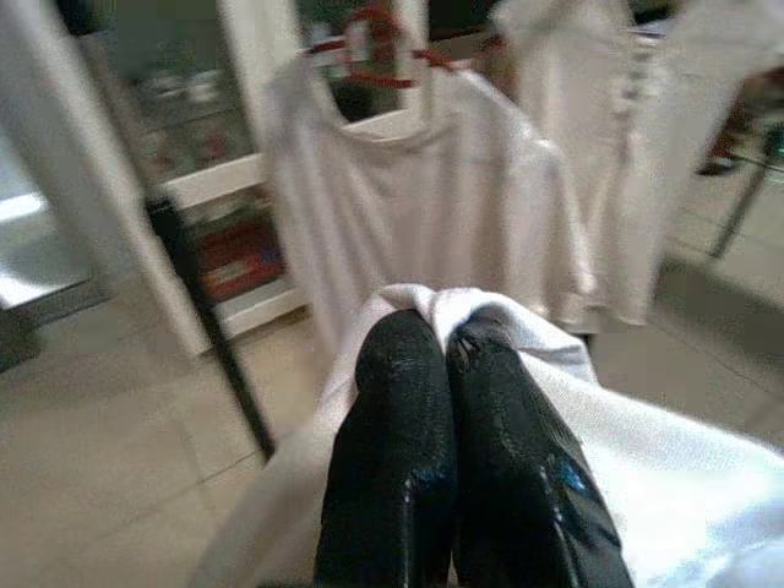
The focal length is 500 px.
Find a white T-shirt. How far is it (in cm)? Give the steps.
Location: (463, 201)
Edge pixels: (279, 207), (566, 174)
Size in the image = sqrt((566 - 279)**2 + (207 - 174)**2) = 289 px
True size ~ 29.0 cm
Distance = focal length * true size / size in the image = 500 * 29.0 / 289 = 50.2 cm
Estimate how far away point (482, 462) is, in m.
0.063
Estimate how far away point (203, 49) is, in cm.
87.6
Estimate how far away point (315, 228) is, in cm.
54.4
